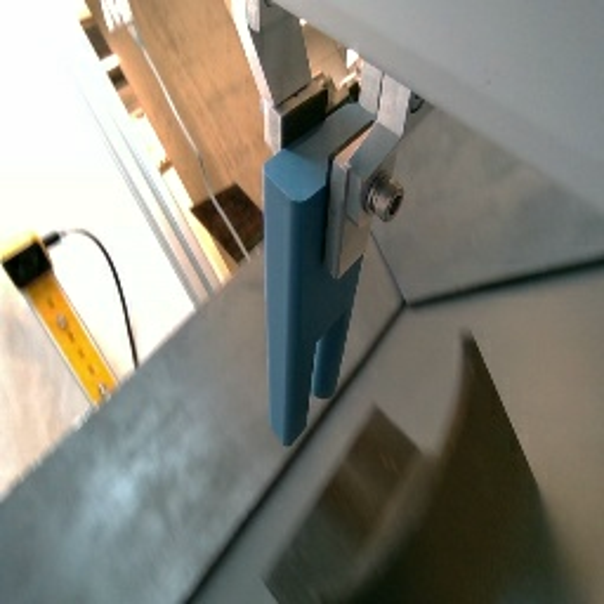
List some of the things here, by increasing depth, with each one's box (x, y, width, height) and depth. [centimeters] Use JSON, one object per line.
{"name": "brown curved object", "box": [267, 337, 304, 267], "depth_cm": 23.1}
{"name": "yellow metal bar", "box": [2, 236, 116, 170], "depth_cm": 45.5}

